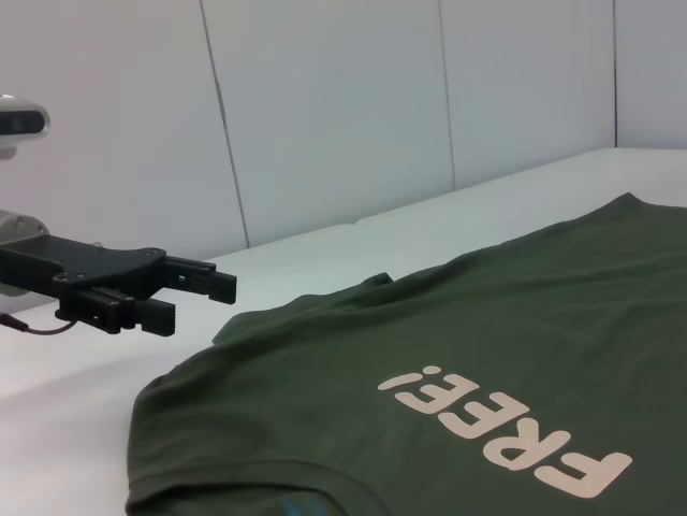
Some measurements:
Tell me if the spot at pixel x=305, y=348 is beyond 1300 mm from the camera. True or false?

False

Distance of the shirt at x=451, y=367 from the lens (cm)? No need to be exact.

48 cm

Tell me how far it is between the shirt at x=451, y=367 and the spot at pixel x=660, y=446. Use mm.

156 mm

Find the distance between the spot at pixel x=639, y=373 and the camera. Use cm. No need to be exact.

43 cm

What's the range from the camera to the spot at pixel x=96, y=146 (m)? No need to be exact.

0.84 m

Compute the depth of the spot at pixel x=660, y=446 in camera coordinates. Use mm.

354 mm

